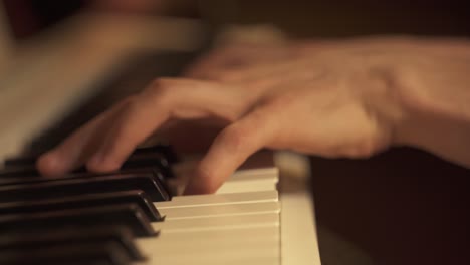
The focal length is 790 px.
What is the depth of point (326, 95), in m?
0.354
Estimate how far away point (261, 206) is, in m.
0.294
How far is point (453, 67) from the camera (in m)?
0.381
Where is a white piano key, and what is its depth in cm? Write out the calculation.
Position in the image: (211, 236)
Endpoints: (137, 241), (279, 232)
Apparent span = √((279 - 137)² + (241 - 232)²) = 142 px
Physical span ≈ 5.0 cm
Depth = focal length · physical span / apparent span = 790 · 5.0 / 142 = 27.8 cm
